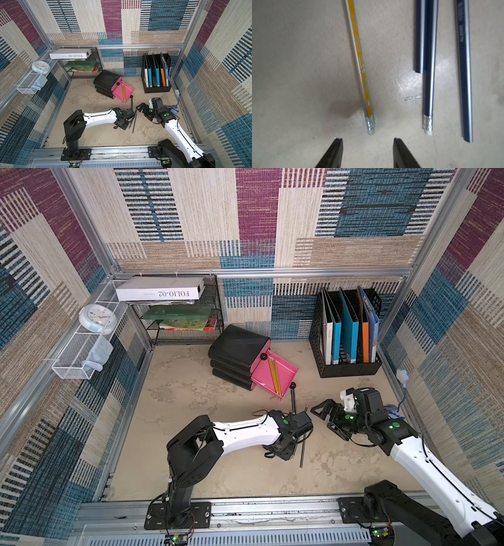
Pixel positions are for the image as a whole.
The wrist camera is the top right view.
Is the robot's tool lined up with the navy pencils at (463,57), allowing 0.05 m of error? no
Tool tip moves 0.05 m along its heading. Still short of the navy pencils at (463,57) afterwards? no
